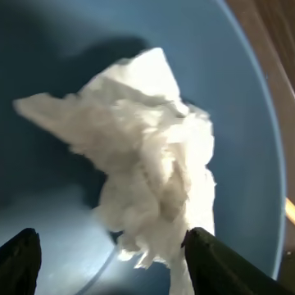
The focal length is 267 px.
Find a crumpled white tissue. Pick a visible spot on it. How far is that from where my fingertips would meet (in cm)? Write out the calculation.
Where the fingertips would meet: at (108, 242), depth ≈ 9.5 cm
Crumpled white tissue: at (149, 156), depth ≈ 9.7 cm
Ahead = object depth - fingertip depth = 9.7 - 9.5 = 0.2 cm
Right of the fingertips ≈ 1.5 cm
Down from the fingertips ≈ -3.1 cm
Straight-line distance = √(ahead² + right² + down²) = √(0.2² + 1.5² + (-3.1)²) = 3.4 cm
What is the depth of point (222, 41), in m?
0.088
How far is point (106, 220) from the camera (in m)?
0.114
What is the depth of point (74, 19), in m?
0.100
